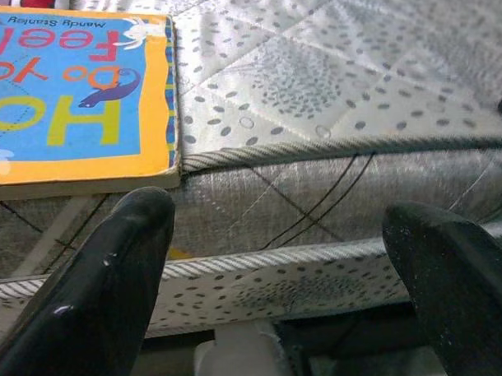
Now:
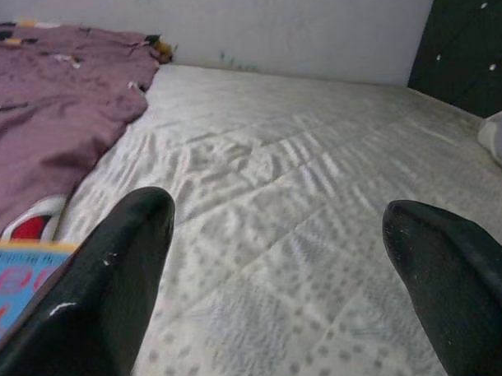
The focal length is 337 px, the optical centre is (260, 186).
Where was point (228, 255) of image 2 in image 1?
[265, 21]
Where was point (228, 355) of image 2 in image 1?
[278, 95]
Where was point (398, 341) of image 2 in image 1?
[464, 82]
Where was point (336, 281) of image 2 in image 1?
[391, 37]
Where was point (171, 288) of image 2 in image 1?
[207, 48]
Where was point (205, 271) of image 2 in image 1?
[241, 35]
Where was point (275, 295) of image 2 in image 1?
[323, 50]
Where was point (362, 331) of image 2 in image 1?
[423, 75]
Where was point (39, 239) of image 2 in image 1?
[53, 9]
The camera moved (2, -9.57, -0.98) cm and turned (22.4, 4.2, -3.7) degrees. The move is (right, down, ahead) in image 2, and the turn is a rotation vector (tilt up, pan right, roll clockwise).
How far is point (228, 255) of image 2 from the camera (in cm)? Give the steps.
In image 1: (265, 21)
Lens distortion: small
With the camera's turn undone = (265, 21) rotated by (-22.4, -4.2, 3.7) degrees = (246, 164)
Parallax in y = 164 - 255 = -91 px
Pixels from centre = 164 - 186 = -22 px
Depth = (focal length * move down - pixels from centre * move ahead) / parallax = (337 * (-9.57) - (-22) * (-0.98)) / (-91) = (-3225.09 - 21.56) / (-91) = -3246.65 / (-91) = 35.7 cm
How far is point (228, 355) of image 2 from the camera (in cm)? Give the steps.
In image 1: (278, 95)
Lens distortion: small
With the camera's turn undone = (278, 95) rotated by (-22.4, -4.2, 3.7) degrees = (254, 230)
Parallax in y = 230 - 355 = -125 px
Pixels from centre = 230 - 186 = 44 px
Depth = (focal length * move down - pixels from centre * move ahead) / parallax = (337 * (-9.57) - 44 * (-0.98)) / (-125) = (-3225.09 - (-43.12)) / (-125) = -3181.97 / (-125) = 25.5 cm
